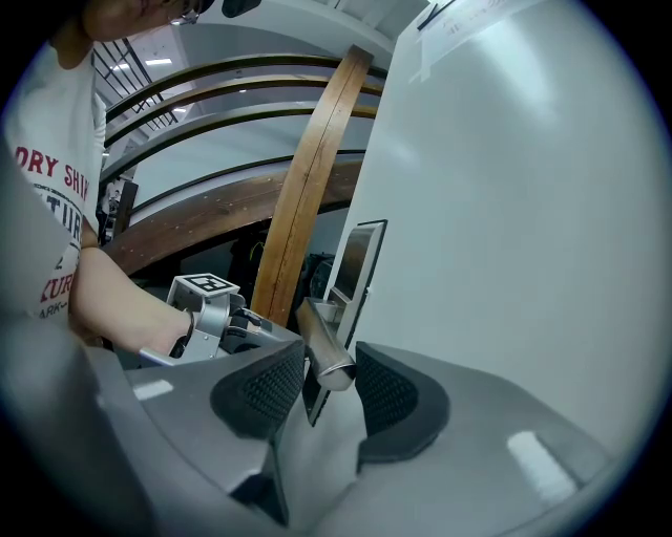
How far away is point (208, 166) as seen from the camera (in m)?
1.480

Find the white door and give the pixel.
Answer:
[504, 210]

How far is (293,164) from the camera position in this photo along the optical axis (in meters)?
0.523

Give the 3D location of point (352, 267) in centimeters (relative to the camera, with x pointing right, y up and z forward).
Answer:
(2.2, -0.2, 20.6)

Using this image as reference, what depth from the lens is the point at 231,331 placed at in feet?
0.500

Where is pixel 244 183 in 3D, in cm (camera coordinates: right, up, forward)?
(-40.7, 37.3, 60.3)

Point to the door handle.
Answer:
(318, 334)

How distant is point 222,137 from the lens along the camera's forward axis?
1.486m

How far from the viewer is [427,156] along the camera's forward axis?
0.148m

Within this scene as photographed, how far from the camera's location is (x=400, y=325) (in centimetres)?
13.9

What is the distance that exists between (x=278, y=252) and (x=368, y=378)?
542 mm

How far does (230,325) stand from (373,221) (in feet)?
0.740

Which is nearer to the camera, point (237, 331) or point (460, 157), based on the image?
point (460, 157)

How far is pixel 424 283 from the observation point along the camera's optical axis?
127 mm

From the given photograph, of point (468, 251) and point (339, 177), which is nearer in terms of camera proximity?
point (468, 251)

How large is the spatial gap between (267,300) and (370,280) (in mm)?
503

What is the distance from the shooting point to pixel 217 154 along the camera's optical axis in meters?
1.510

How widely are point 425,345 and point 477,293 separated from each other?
0.187 ft

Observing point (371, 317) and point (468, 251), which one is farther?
point (371, 317)
